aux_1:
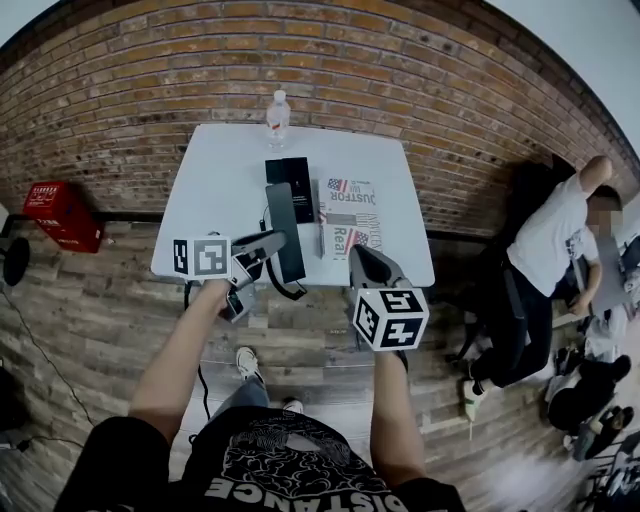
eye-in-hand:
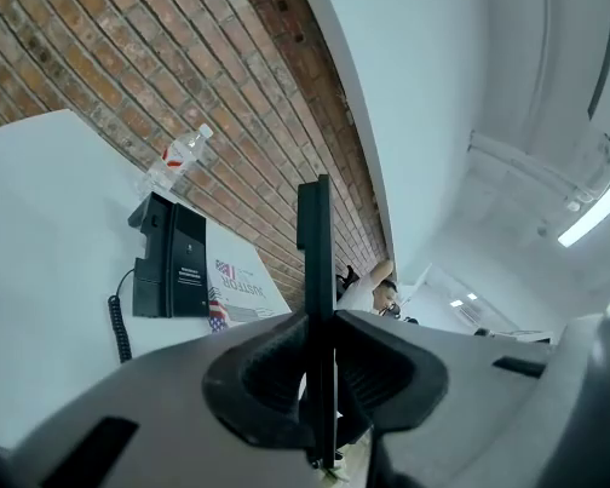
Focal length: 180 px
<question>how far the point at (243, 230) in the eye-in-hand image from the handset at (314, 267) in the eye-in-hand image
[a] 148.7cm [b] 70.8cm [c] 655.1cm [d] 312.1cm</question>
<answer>b</answer>
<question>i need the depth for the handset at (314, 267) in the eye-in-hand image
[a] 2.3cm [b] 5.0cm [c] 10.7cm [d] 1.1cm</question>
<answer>c</answer>
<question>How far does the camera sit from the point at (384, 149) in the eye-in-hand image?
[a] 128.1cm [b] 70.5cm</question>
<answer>b</answer>
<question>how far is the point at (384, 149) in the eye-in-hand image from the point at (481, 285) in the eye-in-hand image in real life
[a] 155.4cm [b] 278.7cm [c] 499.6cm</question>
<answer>b</answer>
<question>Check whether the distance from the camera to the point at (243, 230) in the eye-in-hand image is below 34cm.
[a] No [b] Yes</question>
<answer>a</answer>
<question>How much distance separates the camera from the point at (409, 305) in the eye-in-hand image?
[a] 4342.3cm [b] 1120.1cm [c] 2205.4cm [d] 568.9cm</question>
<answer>d</answer>
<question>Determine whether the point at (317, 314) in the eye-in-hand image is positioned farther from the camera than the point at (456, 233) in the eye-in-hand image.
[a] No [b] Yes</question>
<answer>a</answer>
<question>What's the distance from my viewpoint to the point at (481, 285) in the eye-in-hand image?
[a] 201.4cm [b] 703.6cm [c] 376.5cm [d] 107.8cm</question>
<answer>a</answer>
